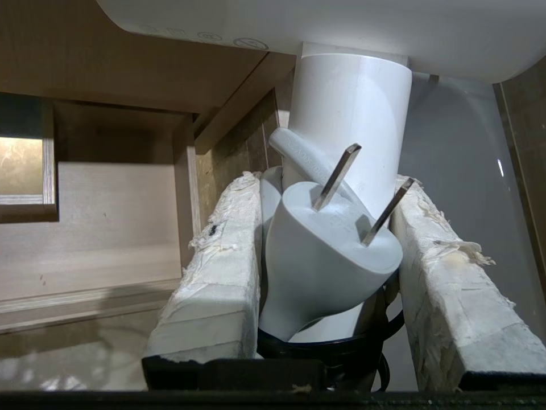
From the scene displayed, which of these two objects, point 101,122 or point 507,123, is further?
point 507,123

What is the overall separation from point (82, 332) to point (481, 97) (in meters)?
1.290

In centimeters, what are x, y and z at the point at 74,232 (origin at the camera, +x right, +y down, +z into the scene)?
(-40.8, 5.6, 77.7)

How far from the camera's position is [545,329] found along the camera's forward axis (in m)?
0.974

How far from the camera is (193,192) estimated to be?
0.798 metres

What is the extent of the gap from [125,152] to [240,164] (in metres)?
0.267

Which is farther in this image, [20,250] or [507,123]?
[507,123]

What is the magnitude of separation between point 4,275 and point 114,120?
36.6 cm

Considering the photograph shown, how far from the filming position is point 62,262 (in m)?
0.755

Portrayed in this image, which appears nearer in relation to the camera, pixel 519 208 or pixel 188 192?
pixel 188 192

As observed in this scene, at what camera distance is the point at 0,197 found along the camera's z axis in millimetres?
633

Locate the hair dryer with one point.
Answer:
(347, 108)

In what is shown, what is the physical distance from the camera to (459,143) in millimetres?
1090

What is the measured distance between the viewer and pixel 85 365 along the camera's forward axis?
942 mm

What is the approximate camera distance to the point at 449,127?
1100 mm

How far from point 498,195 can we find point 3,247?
1.210 metres

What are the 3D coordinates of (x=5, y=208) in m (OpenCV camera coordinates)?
(-0.460, 0.005, 0.656)

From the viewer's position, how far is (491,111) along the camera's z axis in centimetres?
107.2
